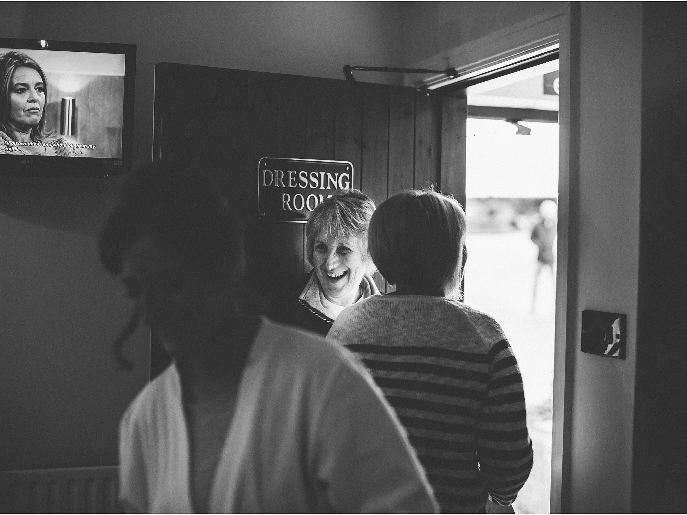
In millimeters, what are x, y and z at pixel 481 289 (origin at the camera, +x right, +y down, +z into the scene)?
(1737, 410, 7666)

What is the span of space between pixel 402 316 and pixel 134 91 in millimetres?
1453

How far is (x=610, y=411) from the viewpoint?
167cm

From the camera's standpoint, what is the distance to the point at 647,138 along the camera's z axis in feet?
5.26

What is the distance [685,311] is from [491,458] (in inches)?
27.1

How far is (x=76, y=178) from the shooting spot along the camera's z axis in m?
2.27

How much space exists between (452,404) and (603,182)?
832 millimetres

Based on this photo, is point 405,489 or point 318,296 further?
point 318,296

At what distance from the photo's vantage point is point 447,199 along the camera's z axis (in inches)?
57.3

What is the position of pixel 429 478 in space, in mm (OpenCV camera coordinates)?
(190, 487, 1332)

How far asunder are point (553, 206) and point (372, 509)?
18.4 feet

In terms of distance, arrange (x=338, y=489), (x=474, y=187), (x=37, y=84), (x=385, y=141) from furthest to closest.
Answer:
(x=474, y=187) → (x=385, y=141) → (x=37, y=84) → (x=338, y=489)

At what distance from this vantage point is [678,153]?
161cm

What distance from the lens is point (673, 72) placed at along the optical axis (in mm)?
1616

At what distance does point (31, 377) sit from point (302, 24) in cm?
181

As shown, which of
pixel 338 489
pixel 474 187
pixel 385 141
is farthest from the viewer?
pixel 474 187

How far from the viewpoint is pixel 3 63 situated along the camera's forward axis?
6.59 feet

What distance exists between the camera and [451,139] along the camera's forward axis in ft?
8.61

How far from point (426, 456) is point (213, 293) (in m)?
0.77

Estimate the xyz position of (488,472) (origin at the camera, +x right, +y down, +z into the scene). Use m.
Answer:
(0.33, 0.49, 1.38)

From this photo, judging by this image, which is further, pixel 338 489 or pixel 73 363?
pixel 73 363

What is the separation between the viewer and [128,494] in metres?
0.85

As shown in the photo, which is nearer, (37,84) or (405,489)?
(405,489)
